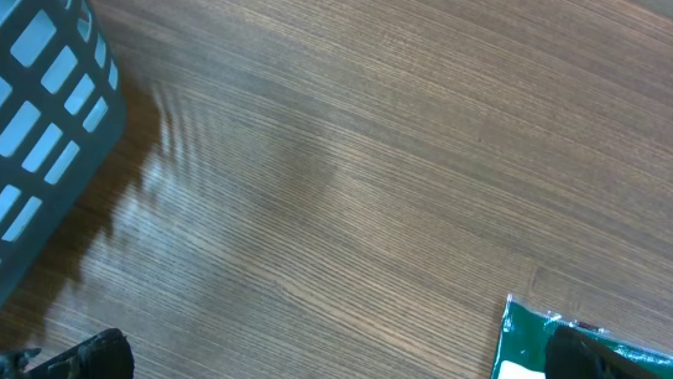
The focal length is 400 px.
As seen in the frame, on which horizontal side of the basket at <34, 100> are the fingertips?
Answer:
right
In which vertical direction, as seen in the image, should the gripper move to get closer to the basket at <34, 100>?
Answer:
up
